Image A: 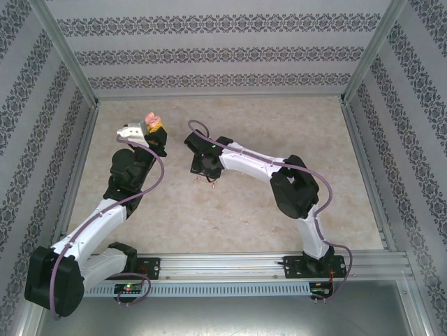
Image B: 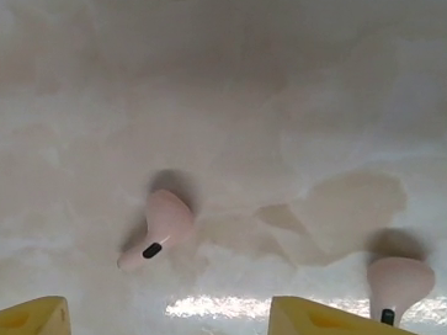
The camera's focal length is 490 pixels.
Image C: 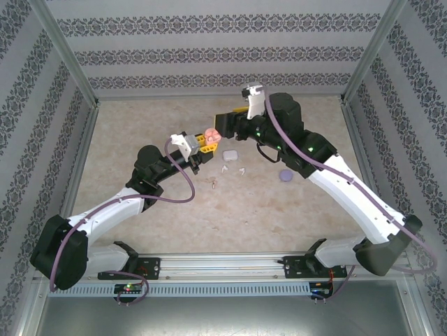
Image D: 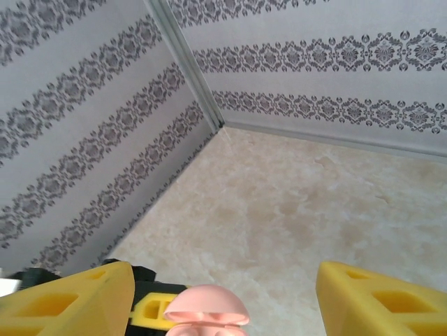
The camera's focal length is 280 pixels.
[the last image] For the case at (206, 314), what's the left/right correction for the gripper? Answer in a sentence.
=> Lining my fingers up with the case at (206, 314) takes a sideways move of 0.4 inches left.
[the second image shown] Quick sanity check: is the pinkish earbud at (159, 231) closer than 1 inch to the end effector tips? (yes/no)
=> No
